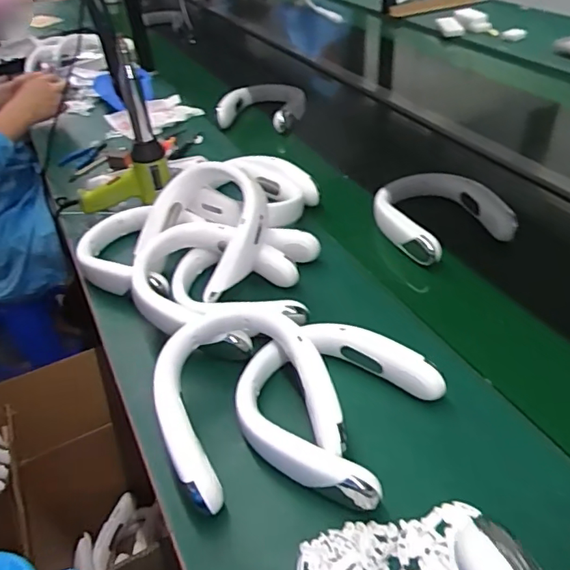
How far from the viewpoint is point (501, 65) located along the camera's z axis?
5.235 ft

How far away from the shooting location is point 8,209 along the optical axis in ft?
3.644

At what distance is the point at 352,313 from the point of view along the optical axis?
0.762 metres

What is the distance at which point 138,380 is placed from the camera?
0.658 metres

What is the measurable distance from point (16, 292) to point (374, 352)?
0.904m

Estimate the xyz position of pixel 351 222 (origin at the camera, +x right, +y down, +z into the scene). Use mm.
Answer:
(120, -112, 930)

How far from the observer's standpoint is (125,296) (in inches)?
29.81

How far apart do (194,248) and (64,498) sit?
0.617 meters

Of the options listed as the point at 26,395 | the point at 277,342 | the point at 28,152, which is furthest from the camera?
the point at 28,152

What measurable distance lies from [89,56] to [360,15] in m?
1.114

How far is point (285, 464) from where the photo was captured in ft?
1.704

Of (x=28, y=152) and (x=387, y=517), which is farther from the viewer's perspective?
(x=28, y=152)

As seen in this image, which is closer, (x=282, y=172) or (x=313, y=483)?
(x=313, y=483)

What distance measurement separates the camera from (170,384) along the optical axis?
22.06 inches

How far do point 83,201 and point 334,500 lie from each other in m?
0.622

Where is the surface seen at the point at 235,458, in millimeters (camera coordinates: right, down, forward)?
(-55, 191, 569)

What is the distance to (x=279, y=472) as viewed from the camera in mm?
550

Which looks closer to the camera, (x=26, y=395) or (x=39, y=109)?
(x=26, y=395)

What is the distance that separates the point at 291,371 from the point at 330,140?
1.576 m

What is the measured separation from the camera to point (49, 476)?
1001 mm

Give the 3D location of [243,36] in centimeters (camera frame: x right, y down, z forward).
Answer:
(-15.4, -92.4, 192.6)

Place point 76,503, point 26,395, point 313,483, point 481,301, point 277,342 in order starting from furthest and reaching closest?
point 76,503, point 26,395, point 481,301, point 277,342, point 313,483

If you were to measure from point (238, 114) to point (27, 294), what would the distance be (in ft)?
2.156
